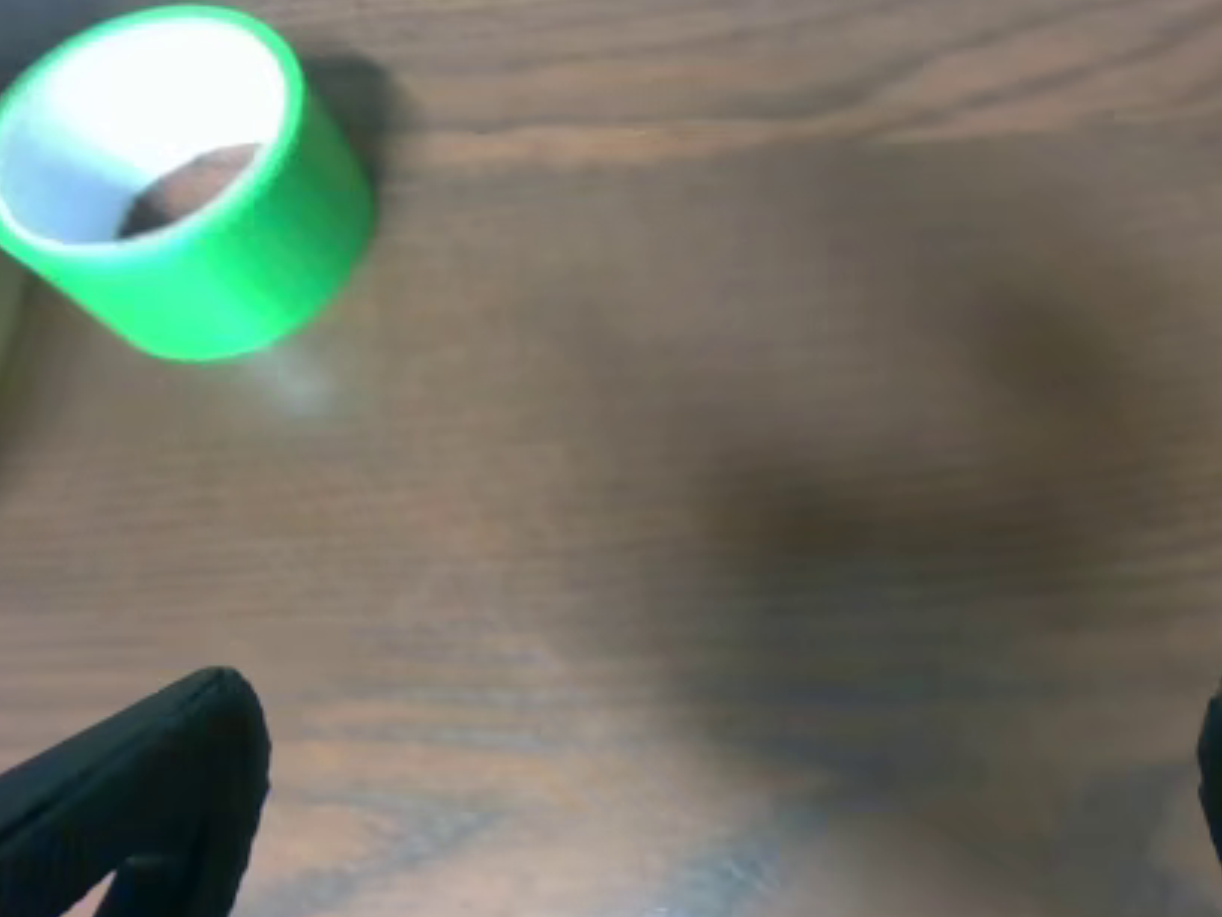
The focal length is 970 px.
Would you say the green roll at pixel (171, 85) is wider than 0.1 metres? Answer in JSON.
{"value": false}
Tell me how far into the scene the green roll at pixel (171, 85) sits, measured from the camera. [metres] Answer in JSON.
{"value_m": 0.287}
